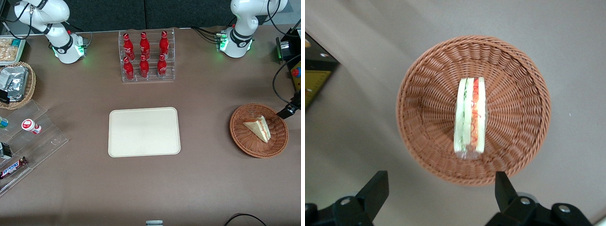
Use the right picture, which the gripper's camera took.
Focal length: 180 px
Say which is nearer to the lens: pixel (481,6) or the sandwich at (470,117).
The sandwich at (470,117)
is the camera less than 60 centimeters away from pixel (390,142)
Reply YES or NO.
YES
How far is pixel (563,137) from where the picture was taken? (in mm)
Approximately 397 millimeters
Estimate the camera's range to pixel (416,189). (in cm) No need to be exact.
Approximately 45 centimeters
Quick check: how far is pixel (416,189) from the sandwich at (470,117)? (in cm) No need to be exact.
Approximately 26 centimeters
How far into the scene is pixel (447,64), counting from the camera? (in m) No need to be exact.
Approximately 0.37 meters
